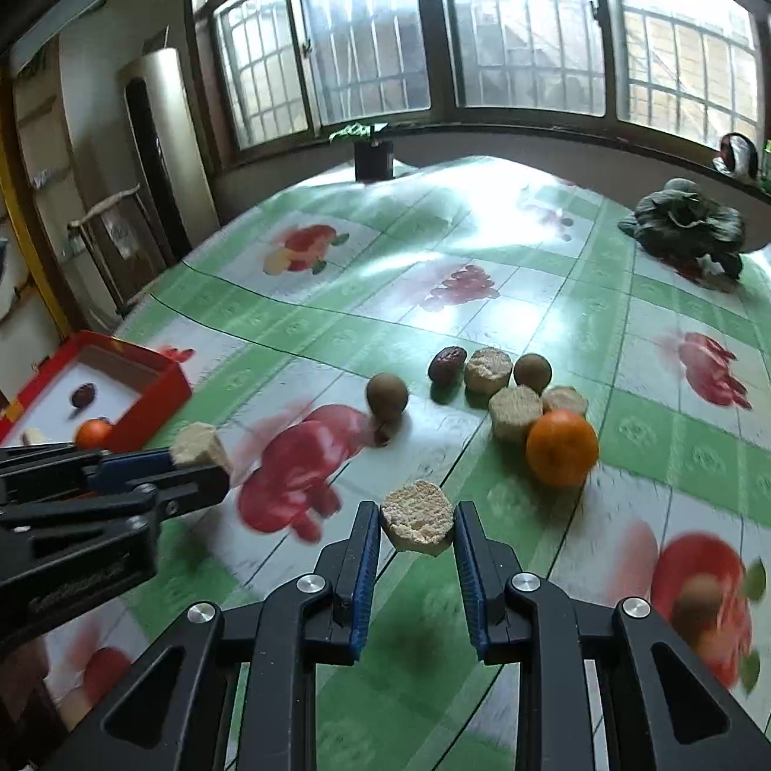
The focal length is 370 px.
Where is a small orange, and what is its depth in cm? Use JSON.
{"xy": [562, 440], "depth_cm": 14.4}
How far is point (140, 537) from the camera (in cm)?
8.2
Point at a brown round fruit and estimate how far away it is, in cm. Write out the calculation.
Position in the image: (388, 394)
Endpoints: (370, 379), (402, 412)
Apparent size = √((402 − 370)² + (412 − 379)²) = 46 px
Physical size ≈ 2.5 cm
Distance = focal length × physical size ÷ apparent size = 370 × 2.5 ÷ 46 = 20.1 cm
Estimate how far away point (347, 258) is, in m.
0.350
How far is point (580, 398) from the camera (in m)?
0.176
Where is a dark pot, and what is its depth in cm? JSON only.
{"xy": [371, 159], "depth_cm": 42.9}
